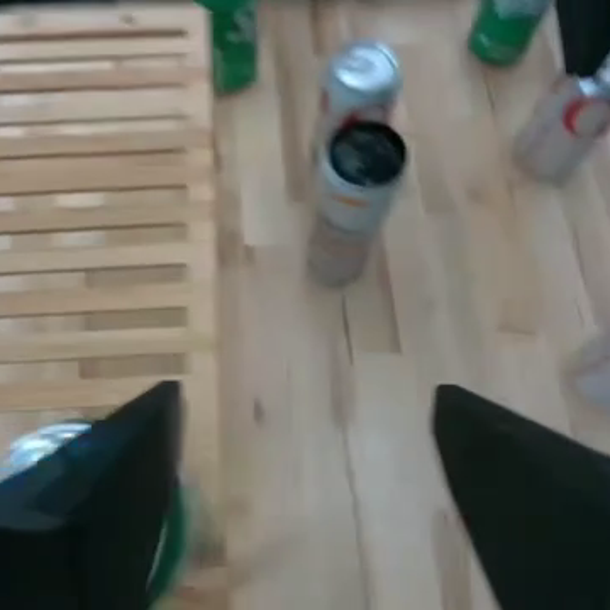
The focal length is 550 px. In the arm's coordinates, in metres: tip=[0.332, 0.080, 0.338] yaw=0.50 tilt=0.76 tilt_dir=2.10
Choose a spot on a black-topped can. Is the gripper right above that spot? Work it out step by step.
Black-topped can: pixel (361, 168)
Going straight down, the gripper lands at: (285, 511)
Offset right in the picture: about 0.052 m
Offset up in the picture: about 0.203 m
Picture right, in the arm's axes = (cos(yaw), sin(yaw)) = (cos(0.50), sin(0.50)) = (0.878, 0.479)
Picture up, in the arm's axes = (-sin(yaw), cos(yaw)) = (-0.479, 0.878)
Move = offset right * picture right + offset up * picture up = 0.052 * (0.878, 0.479) + 0.203 * (-0.479, 0.878) = (-0.052, 0.203) m
Goal = tip + move = (0.332, 0.080) + (-0.052, 0.203) = (0.280, 0.283) m
Length of the move = sqrt((-0.052)^2 + 0.203^2) = 0.210 m
Lined up (within 0.02 m)? 0.210 >= 0.02, so no
